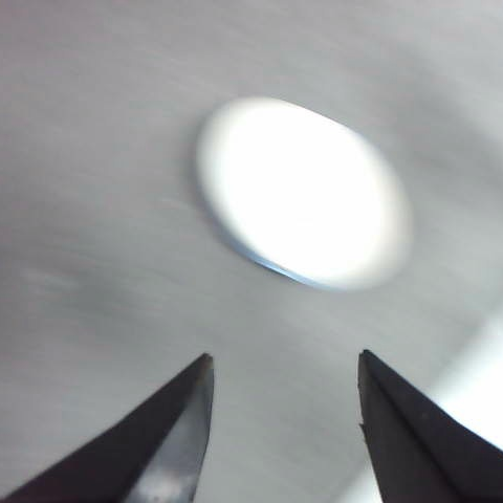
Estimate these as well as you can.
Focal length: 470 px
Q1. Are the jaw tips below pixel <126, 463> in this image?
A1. No.

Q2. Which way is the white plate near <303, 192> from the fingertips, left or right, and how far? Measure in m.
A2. Roughly 0.015 m right.

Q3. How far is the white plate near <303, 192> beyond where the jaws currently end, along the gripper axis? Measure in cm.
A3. Approximately 38.3 cm.

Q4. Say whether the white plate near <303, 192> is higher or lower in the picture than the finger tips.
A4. The white plate near <303, 192> is higher in the picture.

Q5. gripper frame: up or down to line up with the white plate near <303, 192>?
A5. Go down.

